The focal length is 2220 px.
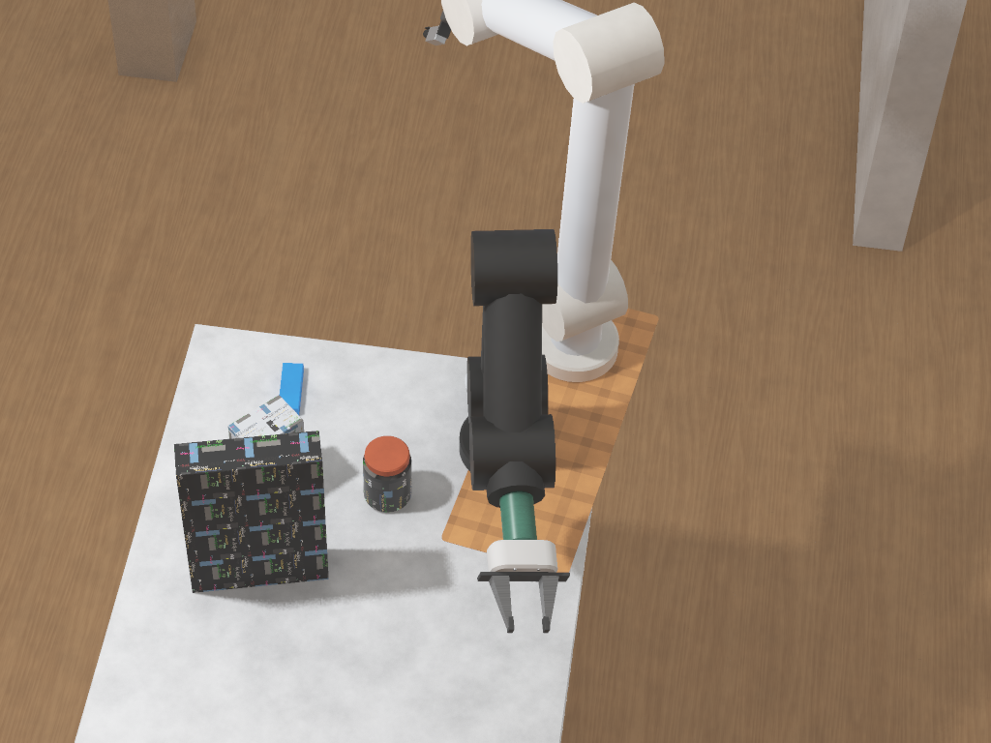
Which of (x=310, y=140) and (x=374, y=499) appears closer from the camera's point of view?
(x=374, y=499)

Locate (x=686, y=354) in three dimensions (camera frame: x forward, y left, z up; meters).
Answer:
(4.767, -0.410, 0.036)

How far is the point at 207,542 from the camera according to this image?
10.474 ft

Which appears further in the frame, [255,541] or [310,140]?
[310,140]

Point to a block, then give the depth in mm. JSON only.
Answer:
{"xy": [292, 384], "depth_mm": 3516}

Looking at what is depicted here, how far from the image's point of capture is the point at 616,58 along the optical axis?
3.019 metres

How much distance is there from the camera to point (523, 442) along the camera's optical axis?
3.116 m

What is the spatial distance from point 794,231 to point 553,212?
544 mm

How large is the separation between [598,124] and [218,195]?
2.040 meters

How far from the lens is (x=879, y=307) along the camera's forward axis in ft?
15.966

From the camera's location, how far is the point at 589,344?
11.595ft

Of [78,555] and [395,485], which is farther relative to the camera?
[78,555]

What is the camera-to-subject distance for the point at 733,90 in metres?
5.277

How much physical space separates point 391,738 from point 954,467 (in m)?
1.847

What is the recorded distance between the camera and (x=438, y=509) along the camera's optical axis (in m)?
3.397

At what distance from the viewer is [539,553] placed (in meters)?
3.070

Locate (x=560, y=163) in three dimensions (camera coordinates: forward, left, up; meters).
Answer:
(5.111, -0.150, 0.480)

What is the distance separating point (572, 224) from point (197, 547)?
728mm
